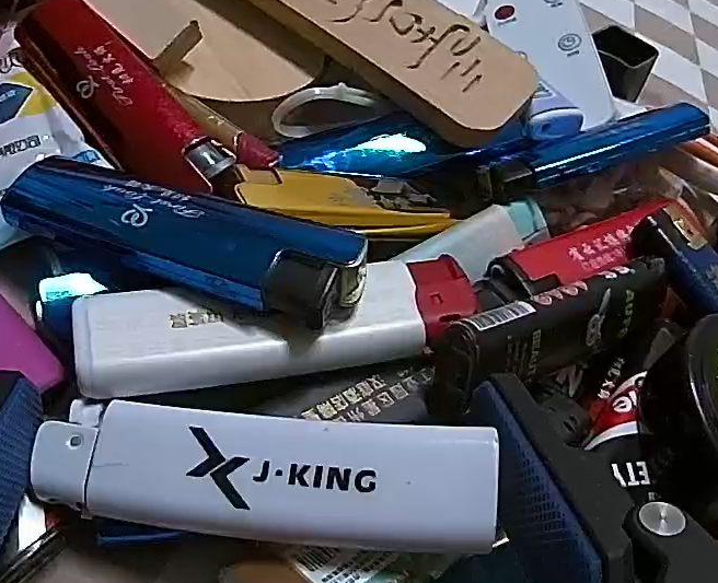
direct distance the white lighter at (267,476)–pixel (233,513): 0.3 inches.
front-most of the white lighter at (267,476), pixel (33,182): The white lighter at (267,476).
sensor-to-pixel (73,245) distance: 5.2 inches.
